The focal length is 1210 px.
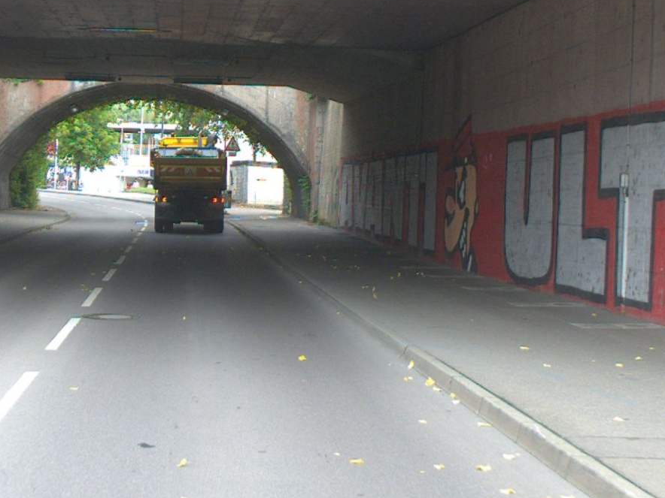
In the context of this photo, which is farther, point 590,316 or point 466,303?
point 466,303

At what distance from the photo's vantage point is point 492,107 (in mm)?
22909

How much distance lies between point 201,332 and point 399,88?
19.5 meters

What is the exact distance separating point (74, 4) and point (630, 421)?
15719 mm

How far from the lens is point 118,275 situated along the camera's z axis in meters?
22.4

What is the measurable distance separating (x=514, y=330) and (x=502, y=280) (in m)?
8.15

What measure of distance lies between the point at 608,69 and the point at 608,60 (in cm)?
13

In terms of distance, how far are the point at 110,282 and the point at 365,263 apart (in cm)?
756

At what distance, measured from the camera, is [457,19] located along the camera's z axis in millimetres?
23405

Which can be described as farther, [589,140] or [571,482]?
[589,140]

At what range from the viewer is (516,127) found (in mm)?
21287

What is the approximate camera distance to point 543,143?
64.8ft

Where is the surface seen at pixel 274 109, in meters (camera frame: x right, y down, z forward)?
(-2.46, -5.65, 51.25)

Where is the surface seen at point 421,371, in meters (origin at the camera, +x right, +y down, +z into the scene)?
(0.81, 1.07, 11.38)

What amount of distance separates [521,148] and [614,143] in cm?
439

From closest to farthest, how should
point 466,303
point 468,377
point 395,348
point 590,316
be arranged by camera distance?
point 468,377, point 395,348, point 590,316, point 466,303

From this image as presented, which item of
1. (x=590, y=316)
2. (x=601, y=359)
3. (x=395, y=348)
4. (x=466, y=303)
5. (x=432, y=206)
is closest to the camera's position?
(x=601, y=359)

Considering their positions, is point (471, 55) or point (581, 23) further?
point (471, 55)

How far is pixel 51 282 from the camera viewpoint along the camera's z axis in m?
20.4

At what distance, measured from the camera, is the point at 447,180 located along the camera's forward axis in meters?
26.3

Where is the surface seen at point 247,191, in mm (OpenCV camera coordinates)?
(-5464, -3532, 78333)

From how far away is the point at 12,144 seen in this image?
52092mm

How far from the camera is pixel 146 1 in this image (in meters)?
21.1
